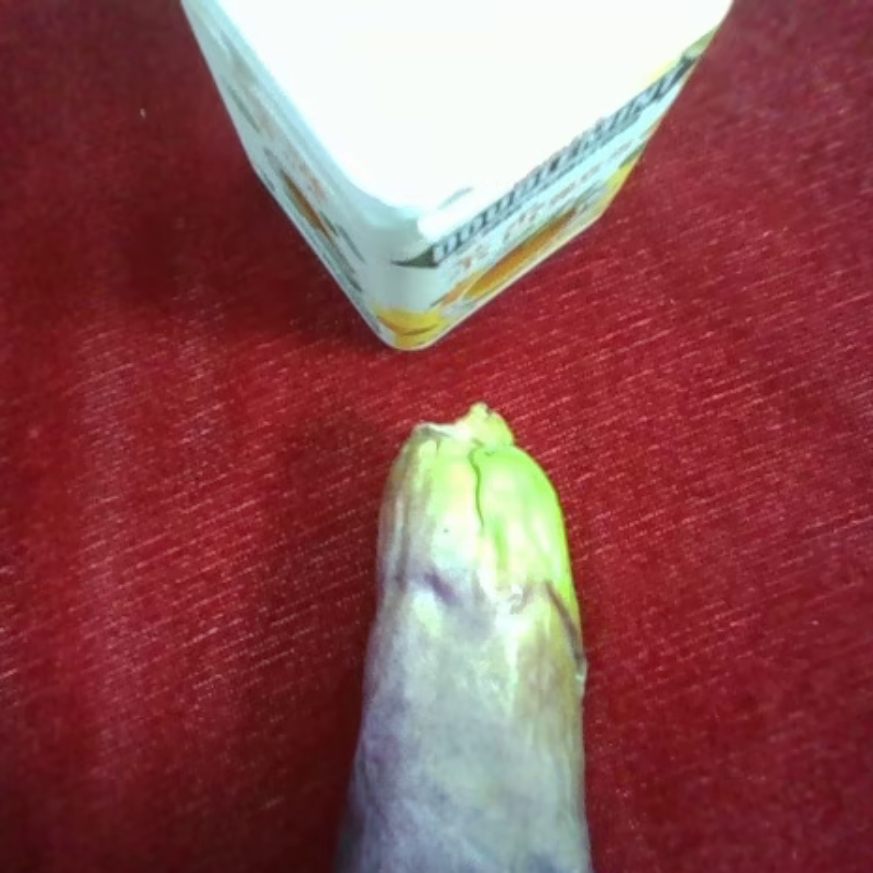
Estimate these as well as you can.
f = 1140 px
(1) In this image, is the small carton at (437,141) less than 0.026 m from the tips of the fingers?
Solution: no
